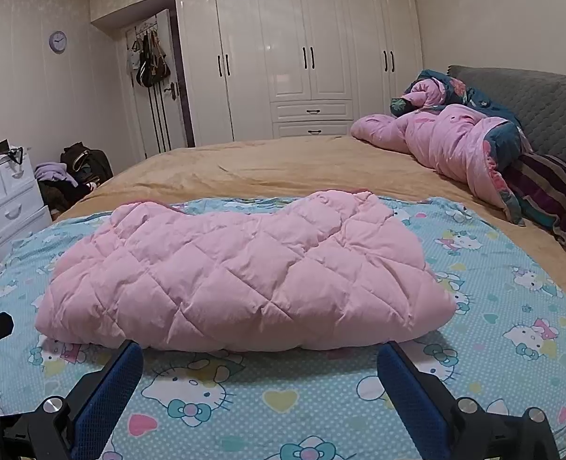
what depth is the spot at pixel (x=264, y=110) at
In cm, please. Leave out the unit.
Answer: 264.5
Let me know the depth of the spot at pixel (x=122, y=428). In cm, please. Leave out the unit.
Answer: 21.3
The spot at pixel (x=164, y=319) nearer to the lens than the spot at pixel (x=22, y=265)?
Answer: Yes.
